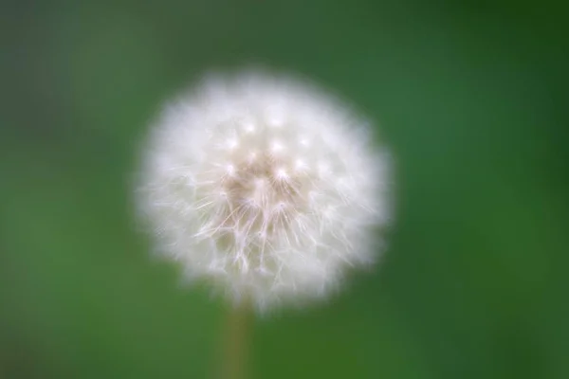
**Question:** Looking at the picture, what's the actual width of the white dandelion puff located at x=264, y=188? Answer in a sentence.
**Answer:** For the white dandelion puff located at x=264, y=188, the width is 1.7 inches.

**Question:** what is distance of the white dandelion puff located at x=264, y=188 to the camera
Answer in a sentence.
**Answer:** The distance from the camera to the white dandelion puff located at x=264, y=188 is 6.8 inches.

